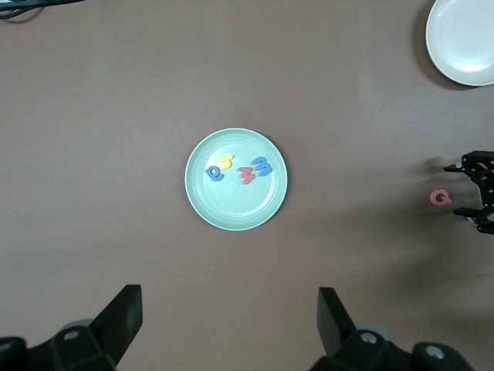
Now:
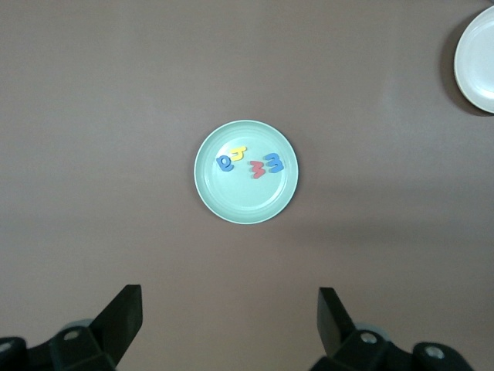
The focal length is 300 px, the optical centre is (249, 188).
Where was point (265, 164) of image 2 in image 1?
[253, 168]
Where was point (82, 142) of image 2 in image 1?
[75, 172]
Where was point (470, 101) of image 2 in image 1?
[448, 77]
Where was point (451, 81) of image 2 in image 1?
[426, 60]
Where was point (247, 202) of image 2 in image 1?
[241, 208]
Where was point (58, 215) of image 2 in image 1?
[62, 245]
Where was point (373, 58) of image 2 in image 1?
[345, 49]
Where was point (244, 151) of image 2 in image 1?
[231, 159]
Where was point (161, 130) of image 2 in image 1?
[149, 150]
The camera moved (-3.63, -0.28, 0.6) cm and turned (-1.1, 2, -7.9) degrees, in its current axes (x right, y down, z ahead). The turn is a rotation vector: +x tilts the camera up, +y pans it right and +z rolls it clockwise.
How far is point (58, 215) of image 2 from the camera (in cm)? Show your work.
In image 1: (62, 245)
Lens distortion: small
With the camera's turn undone = (62, 245) rotated by (1.1, -2, 7.9) degrees = (42, 213)
Parallax in x = 42 - 58 = -16 px
Pixels from centre = 42 - 249 = -207 px
Depth = (focal length · move right - pixels from centre · move ahead) / parallax = (300 · (-3.63) - (-207) · 0.6) / (-16) = (-1089 - (-124.2)) / (-16) = -964.8 / (-16) = 60.3 cm
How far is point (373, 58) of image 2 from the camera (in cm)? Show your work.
In image 1: (345, 49)
Lens distortion: small
With the camera's turn undone = (345, 49) rotated by (1.1, -2, 7.9) degrees = (353, 57)
Parallax in x = 353 - 373 = -20 px
Pixels from centre = 353 - 249 = 104 px
Depth = (focal length · move right - pixels from centre · move ahead) / parallax = (300 · (-3.63) - 104 · 0.6) / (-20) = (-1089 - 62.4) / (-20) = -1151.4 / (-20) = 57.6 cm
